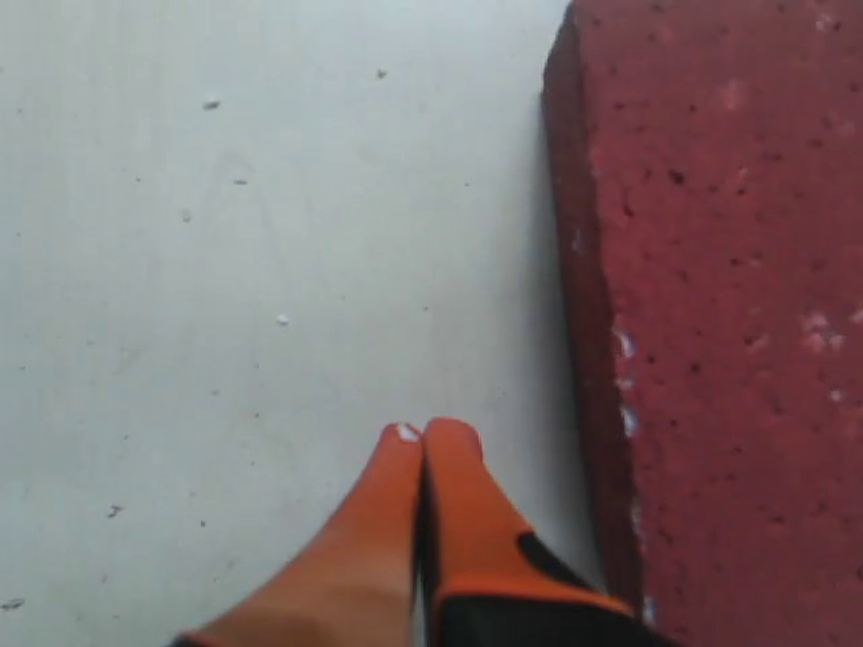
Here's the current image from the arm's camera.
the brick ahead of fingertips along the approach axis (mm) ... 12
the brick offset from gripper (L/R) (mm; positive means right) ... 46
Wrist camera up/down from the gripper axis toward the brick ... up
